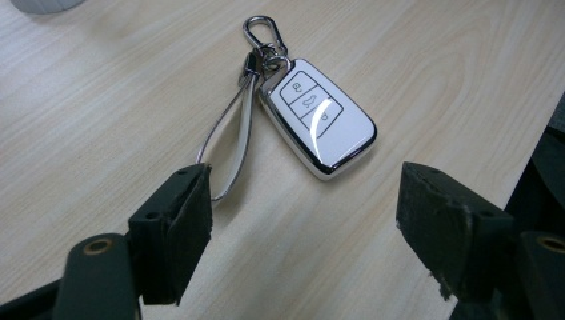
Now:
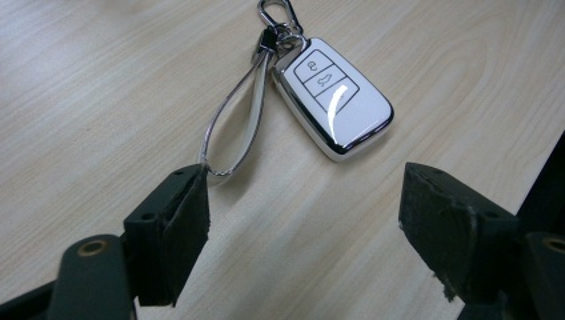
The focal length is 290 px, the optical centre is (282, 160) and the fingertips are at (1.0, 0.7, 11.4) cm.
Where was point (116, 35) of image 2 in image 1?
[104, 60]
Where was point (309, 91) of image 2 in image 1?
[295, 112]
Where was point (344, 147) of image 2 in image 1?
[330, 167]
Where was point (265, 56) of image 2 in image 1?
[252, 79]
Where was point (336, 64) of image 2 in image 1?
[320, 85]
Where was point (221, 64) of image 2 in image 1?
[209, 86]
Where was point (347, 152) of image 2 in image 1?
[333, 172]
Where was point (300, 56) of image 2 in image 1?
[285, 78]
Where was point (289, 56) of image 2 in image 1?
[275, 77]
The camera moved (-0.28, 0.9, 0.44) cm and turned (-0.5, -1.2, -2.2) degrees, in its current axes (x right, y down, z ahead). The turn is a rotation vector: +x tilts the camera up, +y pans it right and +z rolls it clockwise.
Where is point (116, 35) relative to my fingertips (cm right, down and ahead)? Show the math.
Same point in image 1: (104, 60)
Lens distortion: small
With the camera's turn undone = (104, 60) rotated by (0.5, 1.2, 2.2) degrees = (116, 52)
Disparity in y = 52 - 35 = 17 px
Pixels from centre = 52 - 160 = -108 px
Depth = (focal length * move down - pixels from centre * move ahead) / disparity = (290 * 0.9 - (-108) * 0.44) / 17 = (261 - (-47.52)) / 17 = 308.52 / 17 = 18.1 cm
Right of the camera ~ -10.5 cm
Down from the camera ~ -7.9 cm
Offset = (right, down, depth) - fingertips = (-10.5, -7.9, 18.1) - (1.0, 0.7, 11.4) = (-11.5, -8.6, 6.7) cm
Would the fingertips close on that exact spot? no
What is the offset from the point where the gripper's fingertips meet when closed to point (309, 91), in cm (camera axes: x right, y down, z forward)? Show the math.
Same point in image 1: (295, 112)
Lens distortion: small
With the camera's turn undone = (295, 112) rotated by (0.5, 1.2, 2.2) degrees = (303, 110)
Disparity in y = 110 - 91 = 19 px
Pixels from centre = 110 - 160 = -50 px
Depth = (focal length * move down - pixels from centre * move ahead) / disparity = (290 * 0.9 - (-50) * 0.44) / 19 = (261 - (-22)) / 19 = 283 / 19 = 14.9 cm
Right of the camera = (x - centre x) * depth / focal length = (309 - 282) * 14.9 / 290 = 1.4 cm
Down from the camera = (y - centre y) * depth / focal length = (91 - 160) * 14.9 / 290 = -3.5 cm
Offset = (right, down, depth) - fingertips = (1.4, -3.5, 14.9) - (1.0, 0.7, 11.4) = (0.4, -4.2, 3.5) cm
Would the fingertips close on that exact spot? no
